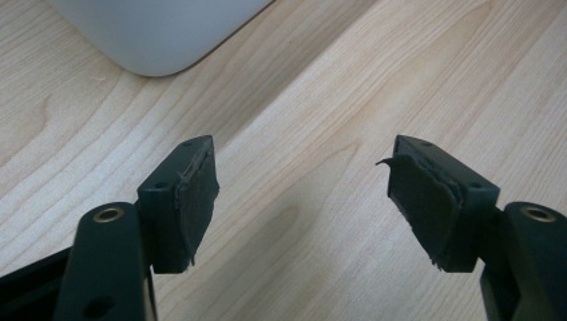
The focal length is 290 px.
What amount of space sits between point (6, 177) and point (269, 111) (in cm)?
13.0

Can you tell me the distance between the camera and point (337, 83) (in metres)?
0.17

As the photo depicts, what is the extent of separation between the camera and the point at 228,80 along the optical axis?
160 millimetres

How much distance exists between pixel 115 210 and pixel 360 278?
112 millimetres

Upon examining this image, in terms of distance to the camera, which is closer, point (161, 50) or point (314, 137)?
point (161, 50)

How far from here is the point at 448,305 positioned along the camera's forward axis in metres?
0.14

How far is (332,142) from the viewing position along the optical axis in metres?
0.16

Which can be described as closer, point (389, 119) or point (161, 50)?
point (161, 50)

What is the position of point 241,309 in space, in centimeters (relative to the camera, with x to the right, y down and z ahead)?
(-1.9, 6.7, 13.0)

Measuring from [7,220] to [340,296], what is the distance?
15.7cm

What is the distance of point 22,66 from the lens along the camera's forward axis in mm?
152

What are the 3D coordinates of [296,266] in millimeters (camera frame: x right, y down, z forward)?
(6, 50, 137)

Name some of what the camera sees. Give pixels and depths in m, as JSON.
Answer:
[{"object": "wooden table", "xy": [334, 86], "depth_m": 0.165}]

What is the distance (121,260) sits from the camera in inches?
2.21

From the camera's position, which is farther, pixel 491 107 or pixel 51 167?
pixel 491 107

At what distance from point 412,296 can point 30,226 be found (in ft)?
0.59

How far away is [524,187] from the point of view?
0.16m

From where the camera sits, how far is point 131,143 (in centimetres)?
14.6
